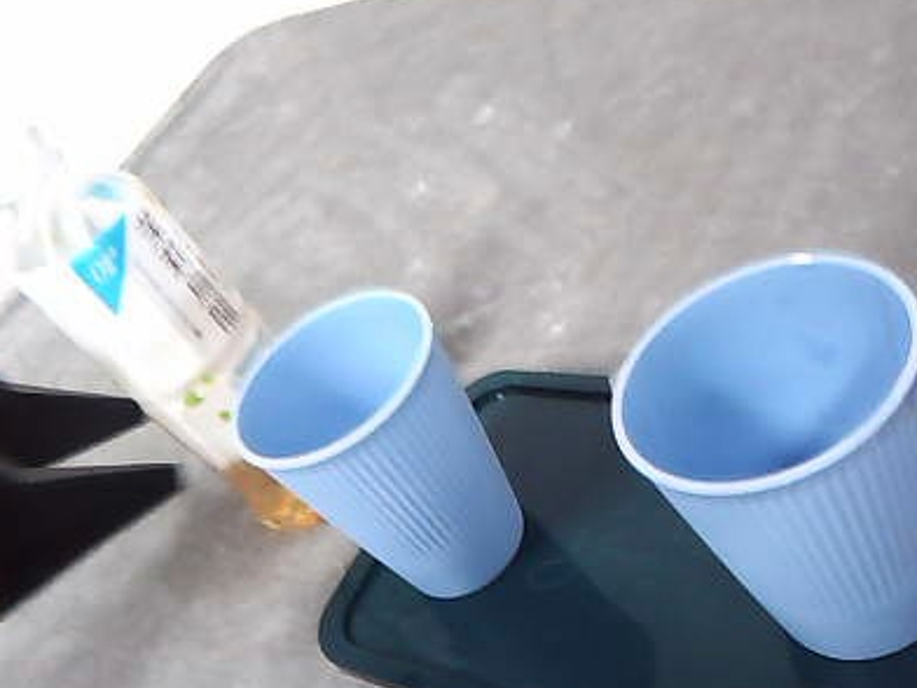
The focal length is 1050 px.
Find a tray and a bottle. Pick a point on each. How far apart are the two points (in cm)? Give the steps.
Tray: at (616, 644), depth ≈ 37.9 cm
Bottle: at (106, 258), depth ≈ 41.2 cm
Gap in the image plane ≈ 24.3 cm
Depth gap = 41.2 − 37.9 = 3.3 cm
Distance = √(gap in the image plane² + depth gap²) = √(24.3² + 3.3²) = 24.5 cm
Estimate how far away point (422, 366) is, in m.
0.352
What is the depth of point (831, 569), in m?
0.285
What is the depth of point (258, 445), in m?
0.378
